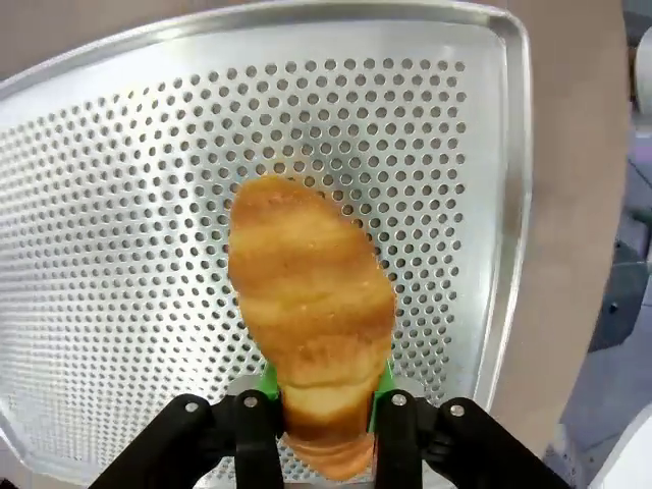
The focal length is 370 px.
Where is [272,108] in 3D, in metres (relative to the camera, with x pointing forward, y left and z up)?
(0.146, 0.023, 0.060)

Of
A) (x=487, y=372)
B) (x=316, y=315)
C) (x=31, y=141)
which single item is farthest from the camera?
(x=487, y=372)

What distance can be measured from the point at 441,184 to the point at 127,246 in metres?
0.154

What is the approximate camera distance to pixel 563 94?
14.6 cm

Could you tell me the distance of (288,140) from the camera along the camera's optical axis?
151mm

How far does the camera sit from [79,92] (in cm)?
13.5

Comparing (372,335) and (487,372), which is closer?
(372,335)

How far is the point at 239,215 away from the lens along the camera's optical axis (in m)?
0.113

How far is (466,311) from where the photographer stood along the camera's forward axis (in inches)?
7.30

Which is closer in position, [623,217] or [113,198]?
[113,198]

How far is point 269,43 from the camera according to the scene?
0.135m

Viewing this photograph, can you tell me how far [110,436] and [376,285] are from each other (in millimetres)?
235

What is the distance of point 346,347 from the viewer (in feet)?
0.338

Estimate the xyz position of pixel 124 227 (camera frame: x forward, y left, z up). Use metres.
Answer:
(0.161, 0.098, 0.011)

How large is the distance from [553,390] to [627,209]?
1403 millimetres

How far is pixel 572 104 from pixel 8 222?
1.029 ft

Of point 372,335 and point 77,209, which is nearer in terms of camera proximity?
point 372,335

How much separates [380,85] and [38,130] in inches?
6.71

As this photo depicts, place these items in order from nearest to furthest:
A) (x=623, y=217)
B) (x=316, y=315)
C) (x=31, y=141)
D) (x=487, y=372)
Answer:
(x=316, y=315)
(x=31, y=141)
(x=487, y=372)
(x=623, y=217)

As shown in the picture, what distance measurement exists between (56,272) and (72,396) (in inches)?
3.86

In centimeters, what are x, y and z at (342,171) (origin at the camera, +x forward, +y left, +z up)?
(15.7, -0.7, 3.4)

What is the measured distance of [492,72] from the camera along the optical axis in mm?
142

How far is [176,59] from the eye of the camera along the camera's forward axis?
0.441 ft
